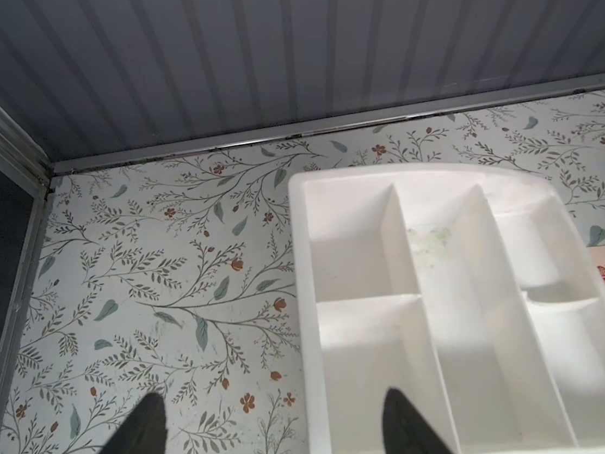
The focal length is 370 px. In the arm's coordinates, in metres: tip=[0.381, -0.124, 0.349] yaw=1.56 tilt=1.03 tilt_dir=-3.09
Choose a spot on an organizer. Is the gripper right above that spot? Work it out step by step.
Organizer: at (394, 238)
Spot straight below the gripper: (305, 436)
Gap right in the picture ~ 0.066 m
Gap up in the picture ~ 0.093 m
Picture right, in the arm's axes = (cos(yaw), sin(yaw)) = (cos(1.56), sin(1.56)) = (0.011, 1.000)
Picture up, in the arm's axes = (-sin(yaw), cos(yaw)) = (-1.000, 0.011)
Move = gap right * picture right + gap up * picture up = 0.066 * (0.011, 1.000) + 0.093 * (-1.000, 0.011) = (-0.092, 0.067) m
New position = tip + move = (0.381, -0.124) + (-0.092, 0.067) = (0.289, -0.057) m
Distance to move = sqrt((-0.092)**2 + 0.067**2) = 0.114 m
Lined up (within 0.02 m)? 0.114 >= 0.02, so no
